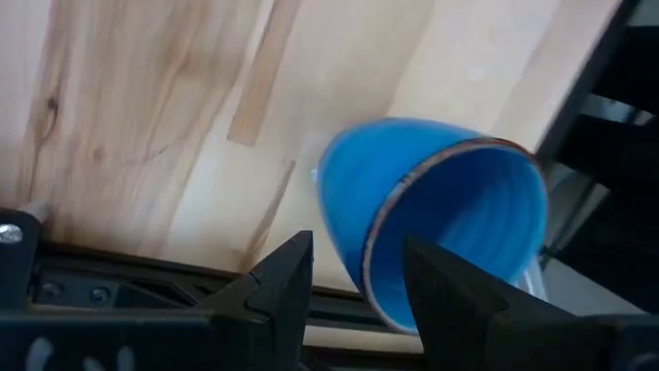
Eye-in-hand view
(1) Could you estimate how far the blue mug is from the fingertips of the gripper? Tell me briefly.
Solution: Around 26mm, I'd say.
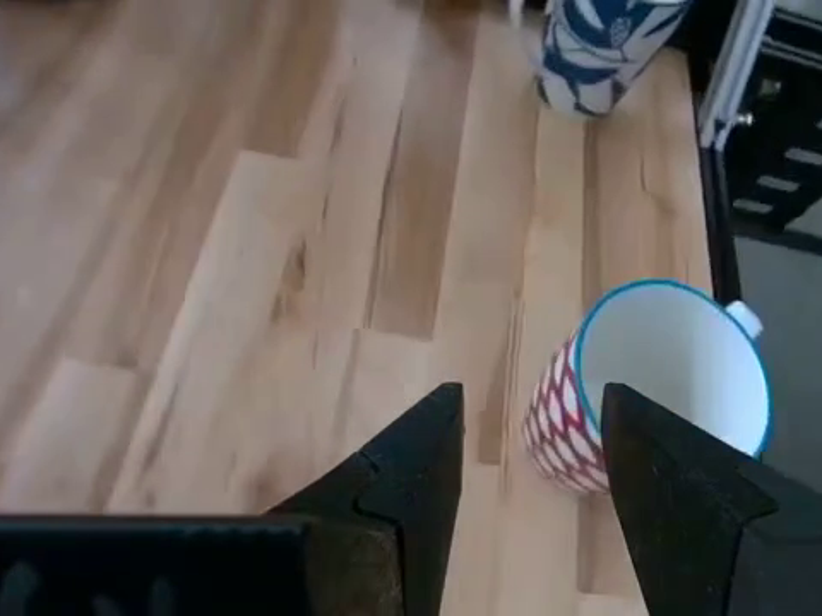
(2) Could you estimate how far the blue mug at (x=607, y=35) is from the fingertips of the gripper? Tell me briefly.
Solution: Around 307mm, I'd say.
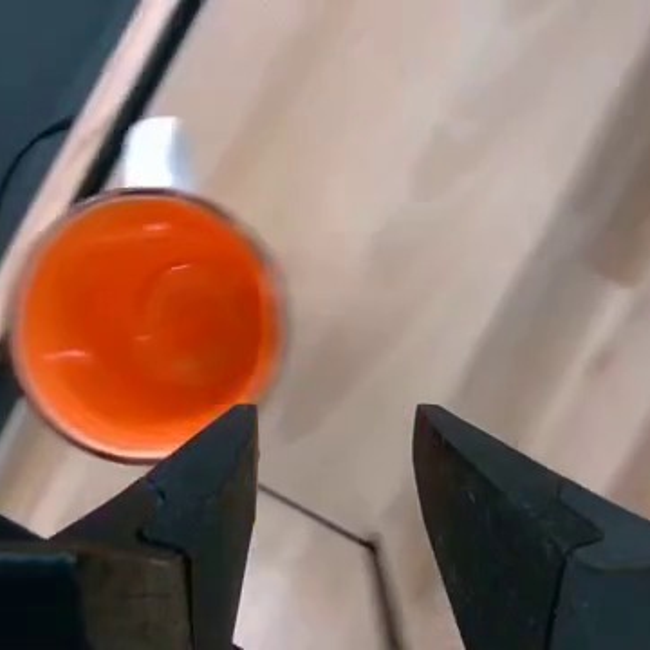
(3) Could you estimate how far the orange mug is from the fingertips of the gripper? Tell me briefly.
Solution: Around 119mm, I'd say.
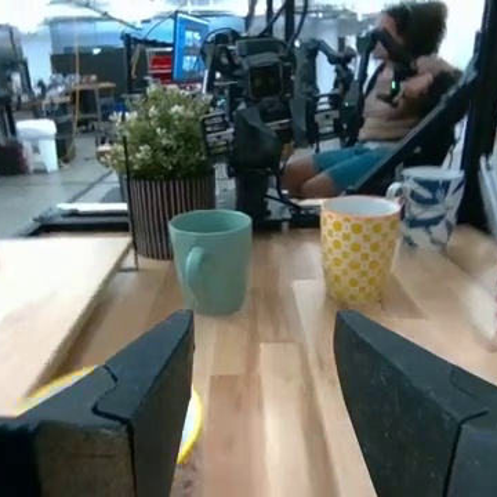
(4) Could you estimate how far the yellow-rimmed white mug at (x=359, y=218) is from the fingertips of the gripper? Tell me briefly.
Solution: Around 374mm, I'd say.
